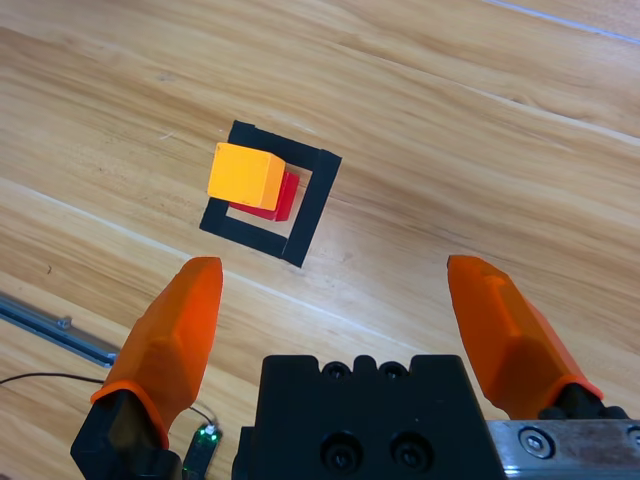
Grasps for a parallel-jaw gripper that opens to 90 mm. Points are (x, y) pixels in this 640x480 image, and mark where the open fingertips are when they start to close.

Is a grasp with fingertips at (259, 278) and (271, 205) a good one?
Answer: No

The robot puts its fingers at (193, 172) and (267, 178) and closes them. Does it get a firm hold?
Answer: No

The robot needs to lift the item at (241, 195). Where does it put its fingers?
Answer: [[251, 216], [259, 141]]

